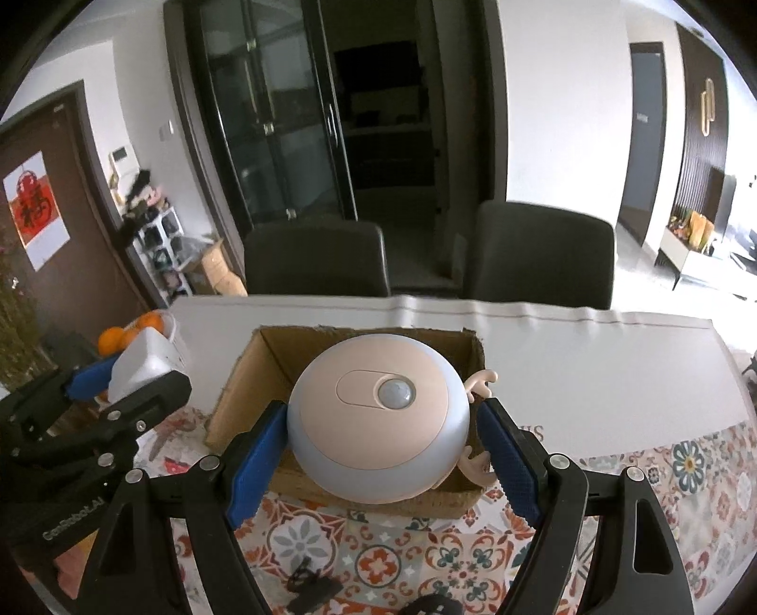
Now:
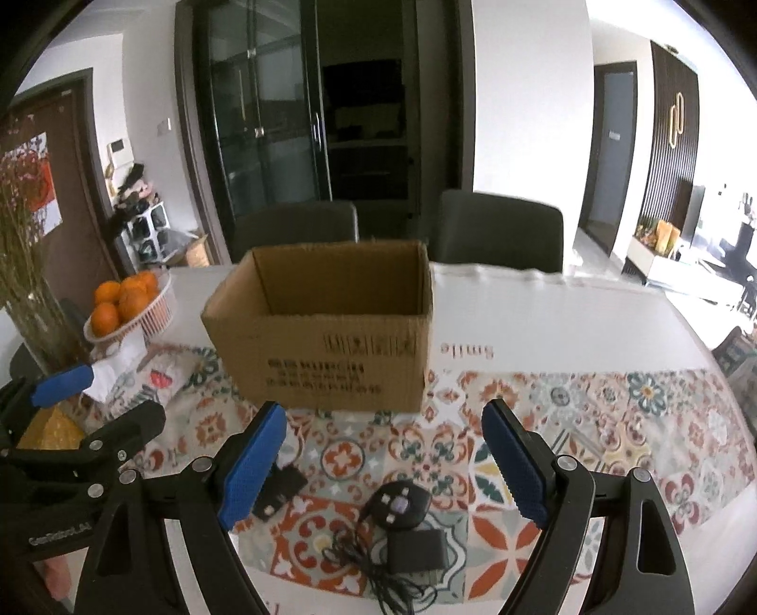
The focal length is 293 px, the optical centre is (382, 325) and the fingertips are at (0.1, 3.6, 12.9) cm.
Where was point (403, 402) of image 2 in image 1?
[443, 505]
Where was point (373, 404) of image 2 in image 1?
[410, 507]
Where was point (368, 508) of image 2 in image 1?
[403, 612]
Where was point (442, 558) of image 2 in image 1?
out of view
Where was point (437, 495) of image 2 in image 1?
[471, 600]
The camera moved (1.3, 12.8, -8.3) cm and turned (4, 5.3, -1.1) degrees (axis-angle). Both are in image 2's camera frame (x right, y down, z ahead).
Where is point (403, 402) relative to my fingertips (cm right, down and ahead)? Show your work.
Match in image 1: (443, 505)
Lens distortion: too large to triangulate
Depth by eye ~ 32.2 cm
Right of the camera ~ 2.4 cm
Down from the camera ~ 8.6 cm
From the fingertips = (right, down, depth) - fingertips = (2.4, 8.6, 32.2) - (0.1, 3.6, 12.9) = (2.3, 5.0, 19.3) cm
Would closing now pinch that exact spot? no
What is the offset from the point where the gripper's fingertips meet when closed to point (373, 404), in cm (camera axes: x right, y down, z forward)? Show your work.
Match in image 1: (410, 507)
Lens distortion: too large to triangulate
Depth by eye ~ 33.0 cm
Right of the camera ~ -1.1 cm
Down from the camera ~ 9.1 cm
From the fingertips = (right, down, depth) - fingertips = (-1.1, 9.1, 33.0) - (0.1, 3.6, 12.9) = (-1.2, 5.5, 20.1) cm
Would closing now pinch that exact spot? no
